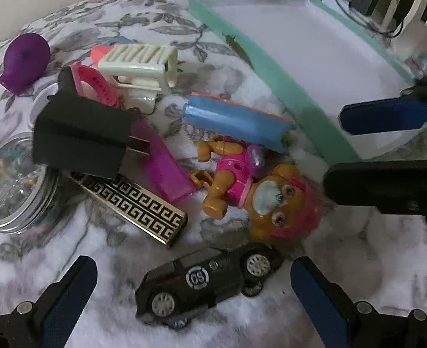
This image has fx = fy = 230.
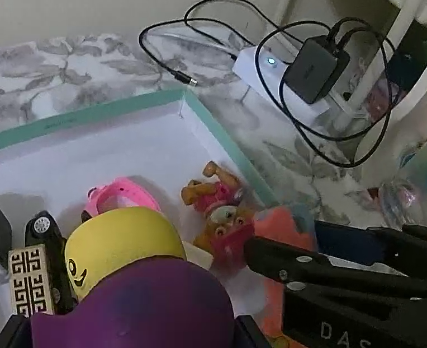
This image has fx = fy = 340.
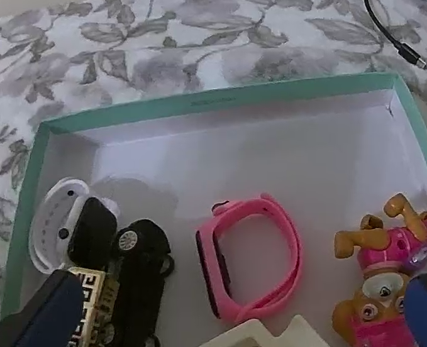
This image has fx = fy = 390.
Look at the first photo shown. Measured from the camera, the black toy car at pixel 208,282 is 90 mm away.
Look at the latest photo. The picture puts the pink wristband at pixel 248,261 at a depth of 193 mm.
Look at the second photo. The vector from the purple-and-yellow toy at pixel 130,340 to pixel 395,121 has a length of 333 mm.
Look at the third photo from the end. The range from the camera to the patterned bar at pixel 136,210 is 117 mm.
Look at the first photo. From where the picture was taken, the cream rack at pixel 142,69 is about 133 mm away.
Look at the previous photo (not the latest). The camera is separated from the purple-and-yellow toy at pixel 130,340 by 82 mm.
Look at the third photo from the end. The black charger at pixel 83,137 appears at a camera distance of 98 mm.
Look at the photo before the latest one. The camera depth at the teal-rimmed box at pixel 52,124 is 240 mm.
